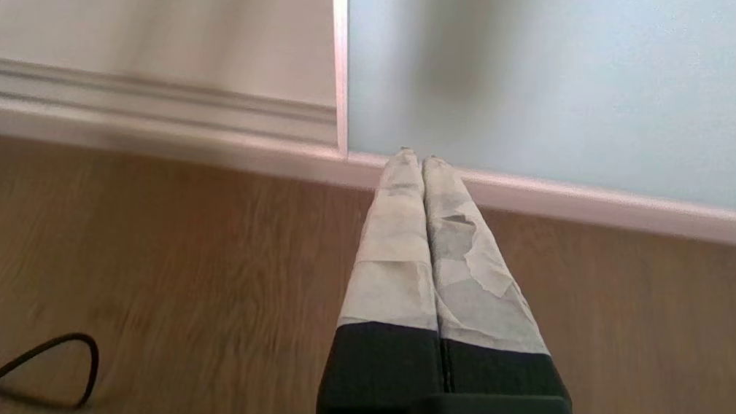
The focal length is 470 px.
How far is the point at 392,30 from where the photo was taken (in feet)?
1.55

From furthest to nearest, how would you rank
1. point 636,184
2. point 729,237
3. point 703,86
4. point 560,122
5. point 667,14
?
point 729,237
point 636,184
point 560,122
point 703,86
point 667,14

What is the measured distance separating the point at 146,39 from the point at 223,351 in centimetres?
53.9

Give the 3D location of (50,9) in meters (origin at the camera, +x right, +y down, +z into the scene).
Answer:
(-0.558, -0.347, 0.816)

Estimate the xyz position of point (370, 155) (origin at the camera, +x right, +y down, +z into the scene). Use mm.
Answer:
(5, -79, 714)

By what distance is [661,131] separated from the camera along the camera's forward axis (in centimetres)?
54.9

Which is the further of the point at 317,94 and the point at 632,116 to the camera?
the point at 317,94

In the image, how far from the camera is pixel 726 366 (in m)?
0.70

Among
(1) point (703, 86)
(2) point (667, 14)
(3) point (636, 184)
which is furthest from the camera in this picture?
(3) point (636, 184)

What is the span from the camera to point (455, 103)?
564mm

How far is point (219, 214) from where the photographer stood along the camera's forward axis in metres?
0.76

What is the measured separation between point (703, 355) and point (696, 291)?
10.1cm

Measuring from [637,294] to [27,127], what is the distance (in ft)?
3.38

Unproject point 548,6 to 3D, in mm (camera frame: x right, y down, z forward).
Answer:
(164, -182, 414)

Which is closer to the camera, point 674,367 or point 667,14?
point 667,14

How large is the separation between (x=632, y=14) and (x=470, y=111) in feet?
0.68

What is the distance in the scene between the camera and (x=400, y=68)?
20.50 inches

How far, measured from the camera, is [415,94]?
561 mm

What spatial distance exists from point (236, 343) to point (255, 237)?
164mm

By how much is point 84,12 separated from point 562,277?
3.057ft

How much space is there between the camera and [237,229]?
75.3cm

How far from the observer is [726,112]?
1.651ft

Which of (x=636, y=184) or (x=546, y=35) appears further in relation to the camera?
(x=636, y=184)
